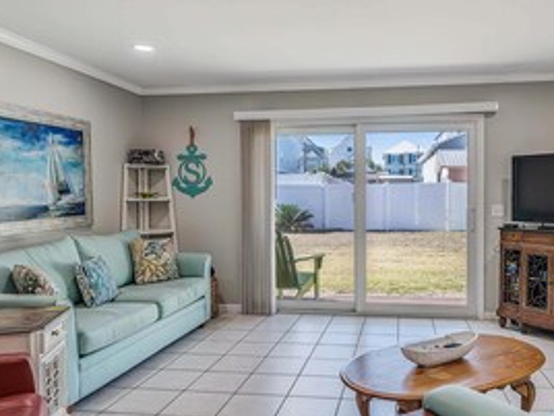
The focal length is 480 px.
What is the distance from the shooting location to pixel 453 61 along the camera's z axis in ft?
12.6

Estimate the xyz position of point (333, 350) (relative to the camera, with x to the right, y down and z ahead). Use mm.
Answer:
(495, 1145, 3795)

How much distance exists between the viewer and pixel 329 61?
3972 mm

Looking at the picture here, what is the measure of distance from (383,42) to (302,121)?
155 cm

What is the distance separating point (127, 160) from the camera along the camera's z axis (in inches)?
200

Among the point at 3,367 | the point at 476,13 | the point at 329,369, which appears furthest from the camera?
the point at 329,369

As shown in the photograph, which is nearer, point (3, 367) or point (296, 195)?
point (3, 367)

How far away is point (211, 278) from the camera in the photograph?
192 inches

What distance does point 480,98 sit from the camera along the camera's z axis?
14.1 feet

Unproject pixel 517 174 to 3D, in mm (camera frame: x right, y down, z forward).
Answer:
(2227, -300, 4066)

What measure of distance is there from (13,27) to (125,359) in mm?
2335

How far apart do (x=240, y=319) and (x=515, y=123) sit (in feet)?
10.9

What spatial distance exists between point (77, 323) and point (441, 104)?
3.47m

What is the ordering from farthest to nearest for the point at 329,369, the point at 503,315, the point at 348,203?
1. the point at 348,203
2. the point at 503,315
3. the point at 329,369

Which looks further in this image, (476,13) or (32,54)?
(32,54)

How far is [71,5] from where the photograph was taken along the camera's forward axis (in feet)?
10.0

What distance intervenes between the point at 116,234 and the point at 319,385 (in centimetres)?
238

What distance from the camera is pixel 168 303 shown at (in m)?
3.87

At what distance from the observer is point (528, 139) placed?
4207 mm

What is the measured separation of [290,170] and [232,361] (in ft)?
6.87

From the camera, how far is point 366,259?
4.79 meters

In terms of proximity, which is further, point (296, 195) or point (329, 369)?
point (296, 195)

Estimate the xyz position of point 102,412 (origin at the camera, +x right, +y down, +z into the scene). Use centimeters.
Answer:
(-97, 120, 299)
